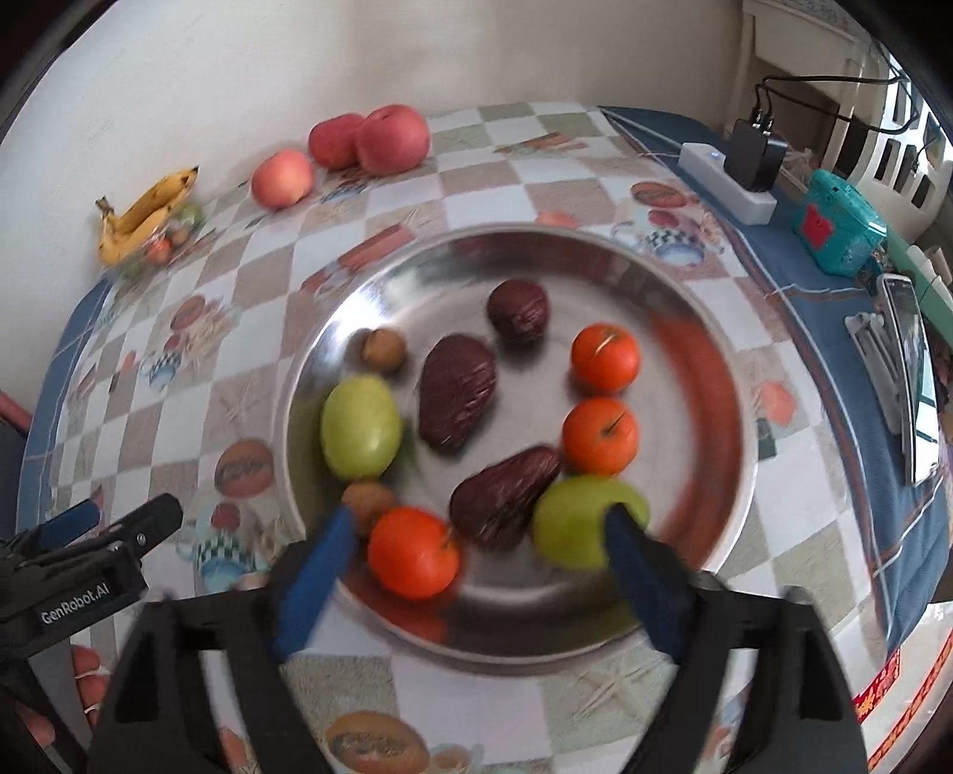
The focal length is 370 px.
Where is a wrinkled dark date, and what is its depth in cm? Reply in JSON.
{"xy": [491, 509], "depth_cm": 13.8}
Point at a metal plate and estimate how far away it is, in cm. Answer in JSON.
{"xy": [514, 614], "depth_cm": 13.9}
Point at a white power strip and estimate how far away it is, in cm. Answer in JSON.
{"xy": [700, 159], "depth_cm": 25.1}
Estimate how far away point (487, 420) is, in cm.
18.7
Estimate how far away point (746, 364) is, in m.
0.18
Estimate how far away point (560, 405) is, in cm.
18.6
